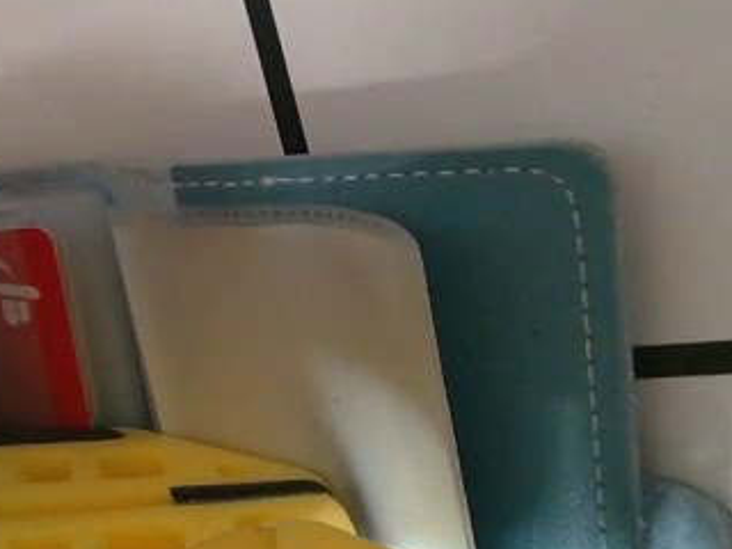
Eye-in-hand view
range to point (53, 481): 12 cm
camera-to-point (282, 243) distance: 11 cm
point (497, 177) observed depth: 10 cm
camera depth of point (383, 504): 12 cm
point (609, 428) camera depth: 11 cm
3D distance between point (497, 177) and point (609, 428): 3 cm
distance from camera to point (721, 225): 10 cm
